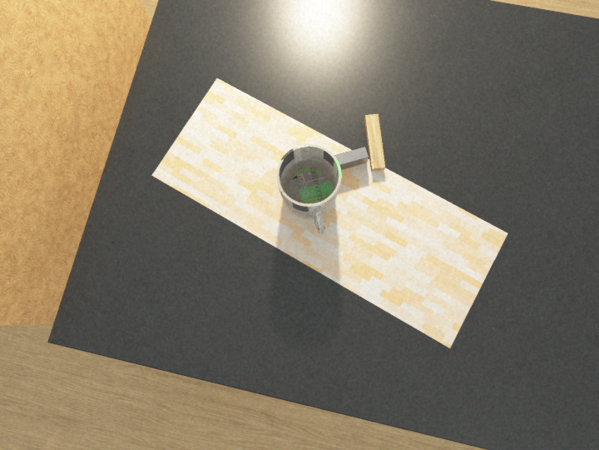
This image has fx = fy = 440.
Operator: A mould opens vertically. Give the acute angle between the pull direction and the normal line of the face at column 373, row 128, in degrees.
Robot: 0
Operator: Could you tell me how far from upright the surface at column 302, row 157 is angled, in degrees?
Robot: 1
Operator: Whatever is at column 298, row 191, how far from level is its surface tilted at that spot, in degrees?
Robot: 0
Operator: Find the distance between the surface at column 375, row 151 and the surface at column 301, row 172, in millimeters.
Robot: 126
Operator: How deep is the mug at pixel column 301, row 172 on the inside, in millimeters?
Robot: 100
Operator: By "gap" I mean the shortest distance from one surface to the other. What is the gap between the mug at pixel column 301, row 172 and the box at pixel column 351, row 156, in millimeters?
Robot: 12
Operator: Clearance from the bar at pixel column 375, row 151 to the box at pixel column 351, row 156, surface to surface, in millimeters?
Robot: 5
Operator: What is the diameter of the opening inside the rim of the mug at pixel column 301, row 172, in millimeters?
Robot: 85
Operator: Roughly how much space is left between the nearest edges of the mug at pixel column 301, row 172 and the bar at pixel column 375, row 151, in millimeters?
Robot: 66
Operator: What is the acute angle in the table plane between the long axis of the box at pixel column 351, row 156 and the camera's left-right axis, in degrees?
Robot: 16
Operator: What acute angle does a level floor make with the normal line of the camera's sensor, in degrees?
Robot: 78
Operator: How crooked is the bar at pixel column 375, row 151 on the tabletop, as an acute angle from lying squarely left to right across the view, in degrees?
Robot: 85
